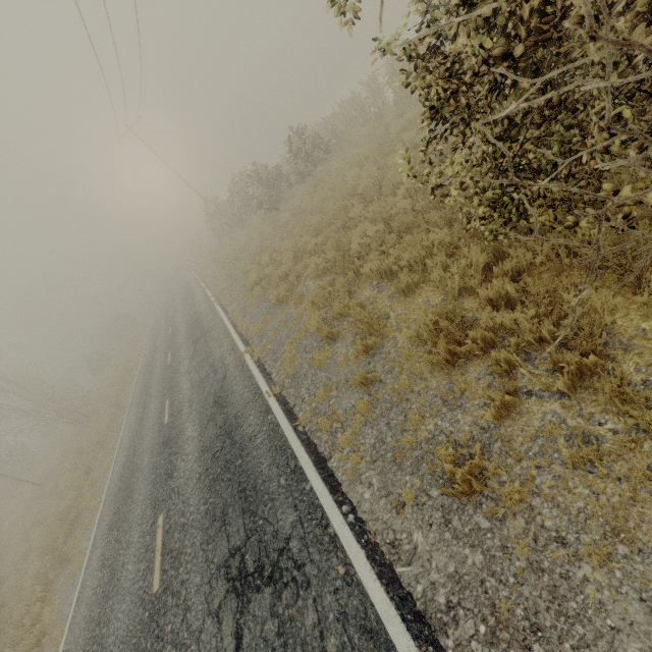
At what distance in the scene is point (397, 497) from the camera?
3.99 m

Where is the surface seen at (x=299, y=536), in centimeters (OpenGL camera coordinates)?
(-37, -287, -445)

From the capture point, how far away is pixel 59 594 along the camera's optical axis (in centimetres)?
955

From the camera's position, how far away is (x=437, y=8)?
2725 mm

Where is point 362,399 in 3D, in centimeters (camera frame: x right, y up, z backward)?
(59, -120, -528)

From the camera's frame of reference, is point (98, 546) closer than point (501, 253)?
No

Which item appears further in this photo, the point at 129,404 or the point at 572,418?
the point at 129,404

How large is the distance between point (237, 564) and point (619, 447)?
503 cm

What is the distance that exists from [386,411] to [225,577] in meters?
3.45

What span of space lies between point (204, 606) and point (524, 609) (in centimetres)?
442

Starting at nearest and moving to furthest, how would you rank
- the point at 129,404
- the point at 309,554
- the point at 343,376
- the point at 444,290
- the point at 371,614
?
the point at 371,614 → the point at 309,554 → the point at 444,290 → the point at 343,376 → the point at 129,404

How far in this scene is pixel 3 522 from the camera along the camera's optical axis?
23672 millimetres

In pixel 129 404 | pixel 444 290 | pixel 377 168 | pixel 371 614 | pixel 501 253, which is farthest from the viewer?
pixel 129 404

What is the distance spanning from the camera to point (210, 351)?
41.1ft

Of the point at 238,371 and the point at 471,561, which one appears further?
the point at 238,371

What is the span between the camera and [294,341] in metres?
8.46

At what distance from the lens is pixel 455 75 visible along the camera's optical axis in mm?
2990

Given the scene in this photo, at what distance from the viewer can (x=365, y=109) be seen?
54.1 ft

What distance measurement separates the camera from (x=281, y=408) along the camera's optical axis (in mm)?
6781

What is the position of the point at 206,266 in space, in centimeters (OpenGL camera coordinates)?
(-1114, 555, -3034)

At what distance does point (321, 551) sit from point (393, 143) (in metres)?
13.0
